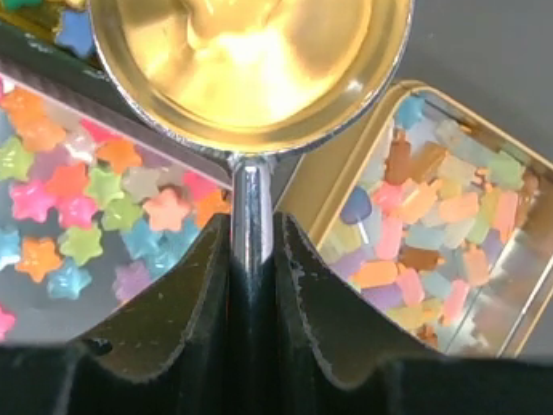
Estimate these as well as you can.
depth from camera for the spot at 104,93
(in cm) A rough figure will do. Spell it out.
Thirty-one centimetres
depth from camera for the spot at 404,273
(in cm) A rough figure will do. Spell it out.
Forty-three centimetres
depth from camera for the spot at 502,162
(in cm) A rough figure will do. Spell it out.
Forty-two centimetres
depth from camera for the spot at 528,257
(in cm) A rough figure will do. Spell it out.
Forty-four centimetres
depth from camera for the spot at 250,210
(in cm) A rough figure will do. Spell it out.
Twelve centimetres
